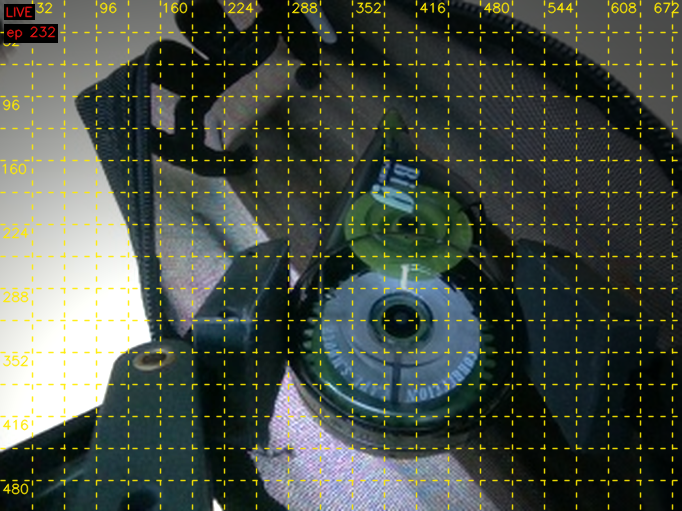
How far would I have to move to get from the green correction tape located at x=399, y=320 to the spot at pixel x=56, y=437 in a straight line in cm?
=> about 6 cm
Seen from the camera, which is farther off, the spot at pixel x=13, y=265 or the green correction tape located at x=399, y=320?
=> the spot at pixel x=13, y=265
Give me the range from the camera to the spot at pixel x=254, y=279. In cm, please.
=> about 8 cm
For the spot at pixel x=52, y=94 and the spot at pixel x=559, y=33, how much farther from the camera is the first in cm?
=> about 7 cm
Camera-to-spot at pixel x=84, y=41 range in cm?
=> about 21 cm
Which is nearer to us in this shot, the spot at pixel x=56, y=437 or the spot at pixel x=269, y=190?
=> the spot at pixel x=56, y=437
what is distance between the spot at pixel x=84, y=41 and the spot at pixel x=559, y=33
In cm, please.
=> about 20 cm
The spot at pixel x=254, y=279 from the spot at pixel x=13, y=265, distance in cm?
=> about 17 cm
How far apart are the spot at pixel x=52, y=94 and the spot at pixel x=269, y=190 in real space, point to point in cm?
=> about 12 cm
